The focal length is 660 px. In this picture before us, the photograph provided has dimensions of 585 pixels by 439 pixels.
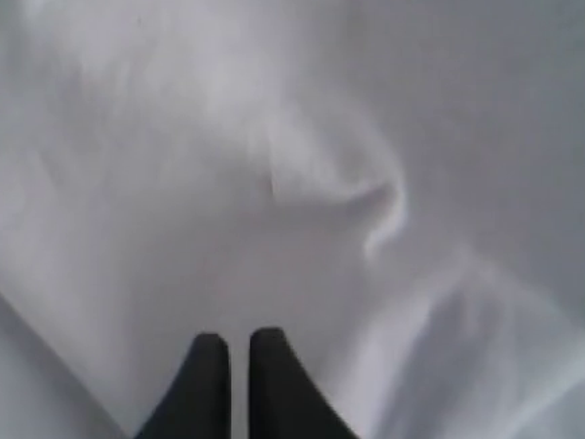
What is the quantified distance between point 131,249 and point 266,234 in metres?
0.04

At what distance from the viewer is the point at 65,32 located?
201 millimetres

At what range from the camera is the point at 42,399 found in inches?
7.83

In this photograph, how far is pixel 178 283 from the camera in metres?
0.20

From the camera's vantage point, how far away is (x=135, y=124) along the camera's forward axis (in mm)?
206

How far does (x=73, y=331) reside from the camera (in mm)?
199

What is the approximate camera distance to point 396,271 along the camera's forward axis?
7.94 inches

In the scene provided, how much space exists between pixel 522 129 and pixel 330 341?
8.5 cm

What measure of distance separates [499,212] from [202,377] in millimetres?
133

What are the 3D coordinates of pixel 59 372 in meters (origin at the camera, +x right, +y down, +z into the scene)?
(-0.071, 0.046, 0.199)

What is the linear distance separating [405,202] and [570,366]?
64 millimetres

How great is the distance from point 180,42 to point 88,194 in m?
0.06

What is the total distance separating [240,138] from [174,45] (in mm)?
37

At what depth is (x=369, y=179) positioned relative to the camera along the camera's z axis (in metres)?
0.20

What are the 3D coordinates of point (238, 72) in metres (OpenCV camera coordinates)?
(-0.017, -0.047, 0.209)

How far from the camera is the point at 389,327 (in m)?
0.20

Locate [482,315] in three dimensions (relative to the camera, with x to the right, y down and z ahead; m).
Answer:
(0.055, 0.028, 0.200)

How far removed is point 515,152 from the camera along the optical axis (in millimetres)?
205
